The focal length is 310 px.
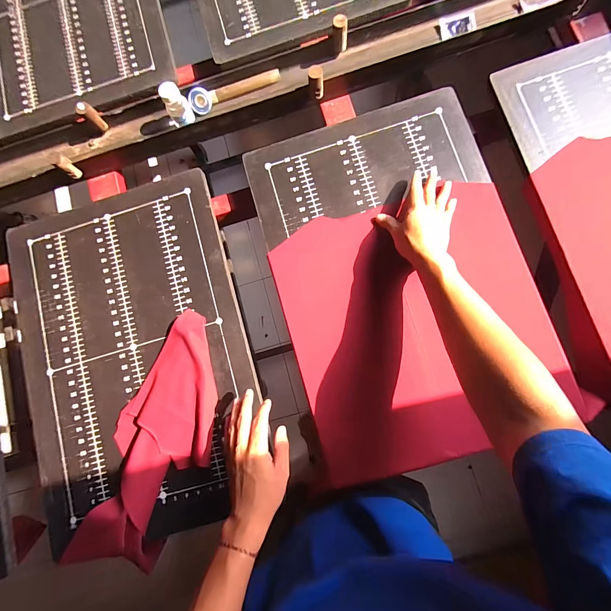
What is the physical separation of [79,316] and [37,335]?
8.4 centimetres

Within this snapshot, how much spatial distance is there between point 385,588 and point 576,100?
0.79 m

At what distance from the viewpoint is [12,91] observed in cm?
66.8

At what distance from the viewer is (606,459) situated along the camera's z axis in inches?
9.65

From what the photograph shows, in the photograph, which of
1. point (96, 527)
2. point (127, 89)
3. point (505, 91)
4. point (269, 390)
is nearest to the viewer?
point (96, 527)

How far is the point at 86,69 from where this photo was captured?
64.3cm

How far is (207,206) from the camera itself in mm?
569

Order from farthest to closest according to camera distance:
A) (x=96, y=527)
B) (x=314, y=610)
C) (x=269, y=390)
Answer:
(x=269, y=390), (x=96, y=527), (x=314, y=610)

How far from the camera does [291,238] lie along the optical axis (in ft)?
1.79

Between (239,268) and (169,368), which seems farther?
(239,268)

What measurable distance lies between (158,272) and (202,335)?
5.64 inches

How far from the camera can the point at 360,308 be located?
0.52 m

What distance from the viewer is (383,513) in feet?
1.59

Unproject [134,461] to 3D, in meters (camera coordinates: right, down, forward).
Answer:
(-0.274, 0.250, 0.499)

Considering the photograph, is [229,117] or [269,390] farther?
[269,390]

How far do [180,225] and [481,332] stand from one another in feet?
1.69

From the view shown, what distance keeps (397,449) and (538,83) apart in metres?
0.68

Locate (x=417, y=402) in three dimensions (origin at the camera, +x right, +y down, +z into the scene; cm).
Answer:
(17.7, 15.4, 49.3)

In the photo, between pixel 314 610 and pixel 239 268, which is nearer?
pixel 314 610

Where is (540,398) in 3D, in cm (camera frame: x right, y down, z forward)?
(22.5, 8.9, 29.9)

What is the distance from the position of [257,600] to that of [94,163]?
0.79m

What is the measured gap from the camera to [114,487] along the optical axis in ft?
1.71

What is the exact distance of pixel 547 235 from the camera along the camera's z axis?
0.54 meters
